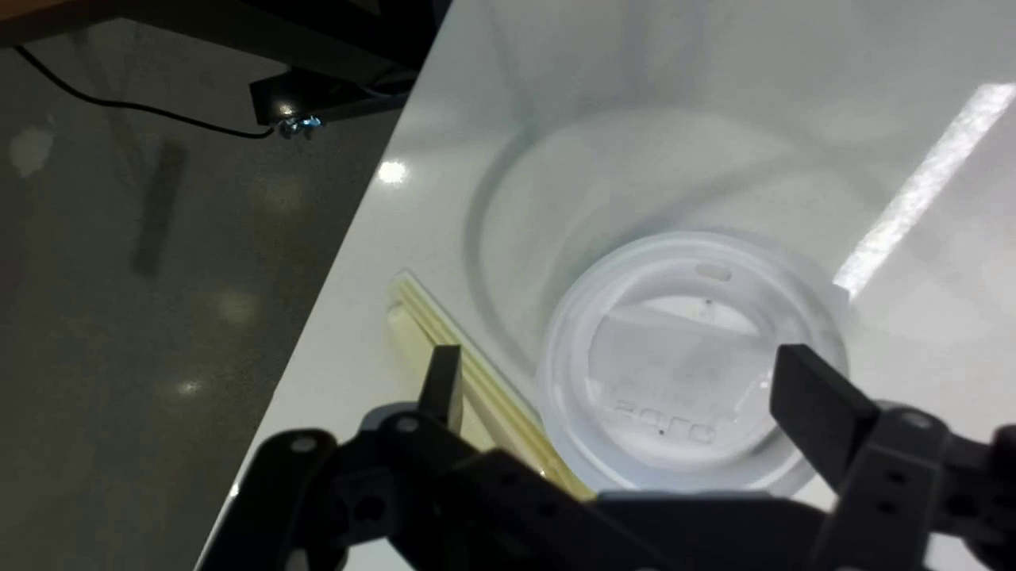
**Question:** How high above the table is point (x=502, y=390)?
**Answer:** 0.0 cm

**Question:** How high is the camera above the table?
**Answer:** 19.5 cm

